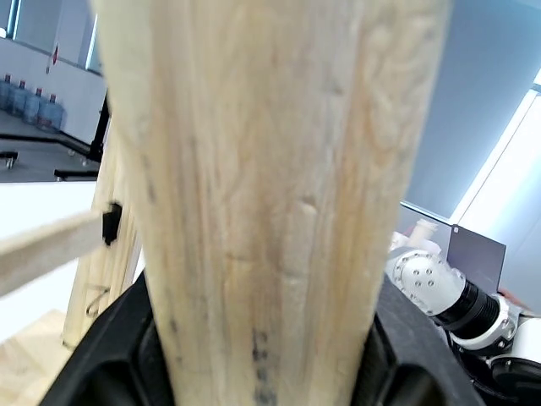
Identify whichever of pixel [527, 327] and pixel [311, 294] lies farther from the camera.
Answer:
Pixel [527, 327].
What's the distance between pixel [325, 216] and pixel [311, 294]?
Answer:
1.7 cm.
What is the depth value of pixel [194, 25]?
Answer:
3.7 cm.
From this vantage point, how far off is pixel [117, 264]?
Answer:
20.2 cm.
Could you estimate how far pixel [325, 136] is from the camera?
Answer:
4.3 cm.
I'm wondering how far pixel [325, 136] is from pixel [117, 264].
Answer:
21.0 cm.
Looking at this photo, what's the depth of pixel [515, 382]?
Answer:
25.8 cm.
